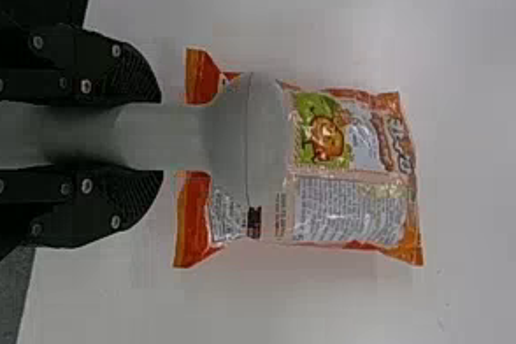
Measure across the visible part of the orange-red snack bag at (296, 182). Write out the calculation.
Real span ≈ 13.1 cm
Edge pixels: (295, 86), (298, 244)
Span in the image = sqrt((298 - 295)^2 + (244 - 86)^2) = 158 px
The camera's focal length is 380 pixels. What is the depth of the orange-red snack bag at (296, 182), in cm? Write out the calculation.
Distance = focal length * real span / span in the image = 380 * 13.1 / 158 = 31.5 cm
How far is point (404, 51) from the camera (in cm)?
45.8
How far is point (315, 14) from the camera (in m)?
0.418
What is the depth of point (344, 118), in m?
0.329
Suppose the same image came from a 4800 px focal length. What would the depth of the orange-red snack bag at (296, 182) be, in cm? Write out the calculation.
Distance = focal length * real span / span in the image = 4800 * 13.1 / 158 = 398.0 cm
